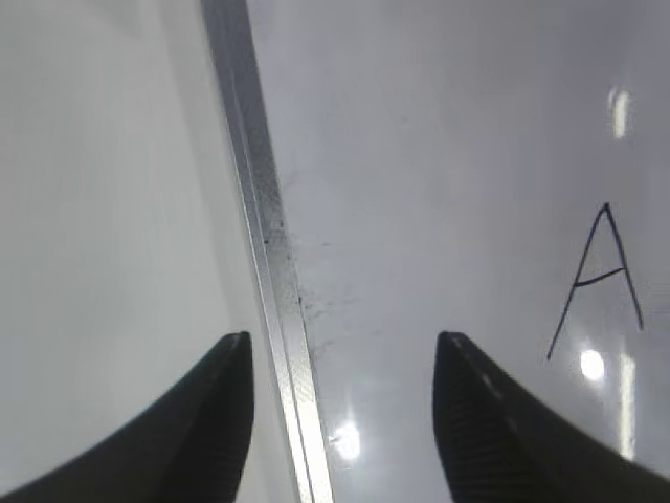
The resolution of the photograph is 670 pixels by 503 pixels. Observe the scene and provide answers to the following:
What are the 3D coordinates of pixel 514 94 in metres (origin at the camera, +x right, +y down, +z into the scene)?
(0.078, -0.061, 0.227)

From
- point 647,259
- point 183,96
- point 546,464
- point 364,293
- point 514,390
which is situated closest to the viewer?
point 546,464

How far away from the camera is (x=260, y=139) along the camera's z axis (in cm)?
20.6

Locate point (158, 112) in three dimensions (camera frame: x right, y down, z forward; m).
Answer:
(-0.067, -0.046, 0.196)

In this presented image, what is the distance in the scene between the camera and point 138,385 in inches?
8.81

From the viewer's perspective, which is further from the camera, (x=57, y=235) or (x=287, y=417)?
(x=287, y=417)

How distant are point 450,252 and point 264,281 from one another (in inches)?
3.44

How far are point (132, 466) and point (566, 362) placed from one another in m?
0.26

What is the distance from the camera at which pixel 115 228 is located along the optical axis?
0.669 ft

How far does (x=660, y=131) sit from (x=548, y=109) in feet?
0.21

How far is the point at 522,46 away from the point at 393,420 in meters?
0.18

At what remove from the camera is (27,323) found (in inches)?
8.11

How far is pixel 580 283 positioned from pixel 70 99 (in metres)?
0.24

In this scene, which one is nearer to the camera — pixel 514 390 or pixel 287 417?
pixel 514 390

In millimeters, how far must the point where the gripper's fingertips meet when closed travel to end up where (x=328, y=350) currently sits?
121

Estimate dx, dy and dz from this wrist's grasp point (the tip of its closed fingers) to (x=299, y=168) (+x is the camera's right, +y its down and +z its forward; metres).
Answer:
(-0.017, -0.059, 0.093)

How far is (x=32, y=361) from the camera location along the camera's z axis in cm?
21.0

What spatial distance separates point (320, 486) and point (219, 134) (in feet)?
0.58

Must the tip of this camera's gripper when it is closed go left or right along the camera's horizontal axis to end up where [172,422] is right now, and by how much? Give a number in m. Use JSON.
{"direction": "left", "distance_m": 0.027}

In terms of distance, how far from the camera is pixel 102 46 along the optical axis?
185 millimetres

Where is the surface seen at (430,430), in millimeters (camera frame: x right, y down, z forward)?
(49, 100, 265)

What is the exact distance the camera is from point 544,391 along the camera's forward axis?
0.906 feet

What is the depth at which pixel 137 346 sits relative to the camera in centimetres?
21.9

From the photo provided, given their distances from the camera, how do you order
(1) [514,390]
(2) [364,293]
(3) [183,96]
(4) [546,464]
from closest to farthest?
1. (4) [546,464]
2. (1) [514,390]
3. (3) [183,96]
4. (2) [364,293]

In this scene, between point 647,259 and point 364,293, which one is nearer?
point 364,293

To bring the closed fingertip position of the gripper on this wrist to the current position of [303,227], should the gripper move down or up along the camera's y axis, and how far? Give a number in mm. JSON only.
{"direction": "up", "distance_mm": 35}

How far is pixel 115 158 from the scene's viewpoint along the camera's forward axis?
197mm
